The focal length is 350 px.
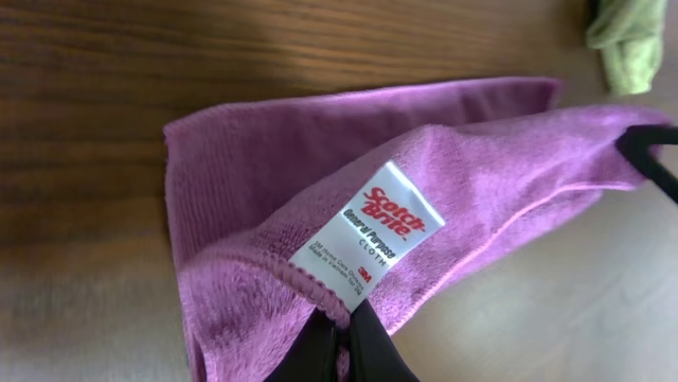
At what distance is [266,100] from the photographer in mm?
157

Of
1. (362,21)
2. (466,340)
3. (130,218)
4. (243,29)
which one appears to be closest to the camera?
(130,218)

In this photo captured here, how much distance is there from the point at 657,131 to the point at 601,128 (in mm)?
30

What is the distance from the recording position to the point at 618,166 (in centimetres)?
21.2

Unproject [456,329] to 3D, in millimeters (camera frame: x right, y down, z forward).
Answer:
(79, 95, 237)

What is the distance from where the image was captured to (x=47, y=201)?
0.368 ft

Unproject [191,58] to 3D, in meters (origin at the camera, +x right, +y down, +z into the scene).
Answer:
(-0.061, -0.054, 0.138)

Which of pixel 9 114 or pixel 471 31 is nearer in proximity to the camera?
pixel 9 114

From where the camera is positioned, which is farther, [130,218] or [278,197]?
[278,197]

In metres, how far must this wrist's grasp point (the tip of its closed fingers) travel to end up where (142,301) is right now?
0.081

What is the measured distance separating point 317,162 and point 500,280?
192mm

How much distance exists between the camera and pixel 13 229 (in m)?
0.107

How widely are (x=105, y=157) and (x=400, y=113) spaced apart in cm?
14.8

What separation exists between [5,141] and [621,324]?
1.948ft

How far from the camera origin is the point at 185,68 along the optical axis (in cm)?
13.7

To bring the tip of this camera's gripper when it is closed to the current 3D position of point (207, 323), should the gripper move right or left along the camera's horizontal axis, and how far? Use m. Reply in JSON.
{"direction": "left", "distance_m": 0.046}

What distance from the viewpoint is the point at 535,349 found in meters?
0.303

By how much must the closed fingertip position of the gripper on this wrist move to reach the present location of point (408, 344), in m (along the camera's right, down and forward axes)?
(0.042, 0.060, 0.115)

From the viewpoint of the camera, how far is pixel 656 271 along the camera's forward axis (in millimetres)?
523

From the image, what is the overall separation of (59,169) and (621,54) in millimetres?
523

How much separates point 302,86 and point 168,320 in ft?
0.386

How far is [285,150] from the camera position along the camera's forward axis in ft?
0.519

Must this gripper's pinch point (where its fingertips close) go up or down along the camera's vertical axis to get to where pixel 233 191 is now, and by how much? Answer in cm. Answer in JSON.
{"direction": "up", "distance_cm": 3.4}

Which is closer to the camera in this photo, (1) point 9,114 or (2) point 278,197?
(1) point 9,114

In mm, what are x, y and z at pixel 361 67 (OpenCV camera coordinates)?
(11, -69, 189)

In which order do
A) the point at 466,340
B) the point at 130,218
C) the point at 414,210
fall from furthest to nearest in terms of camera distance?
the point at 466,340, the point at 130,218, the point at 414,210

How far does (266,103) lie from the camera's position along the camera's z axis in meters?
0.155
